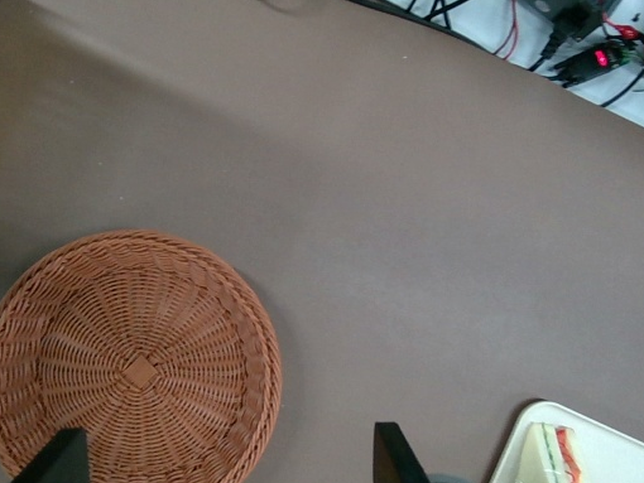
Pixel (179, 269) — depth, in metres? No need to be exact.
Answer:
0.50 metres
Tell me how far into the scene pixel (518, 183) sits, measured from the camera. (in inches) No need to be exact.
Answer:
22 inches
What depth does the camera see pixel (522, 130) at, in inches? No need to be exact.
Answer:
23 inches
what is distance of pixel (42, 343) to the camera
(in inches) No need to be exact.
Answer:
19 inches
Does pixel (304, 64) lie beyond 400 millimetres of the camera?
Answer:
yes
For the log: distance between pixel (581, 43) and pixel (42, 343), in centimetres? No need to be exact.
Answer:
68 centimetres
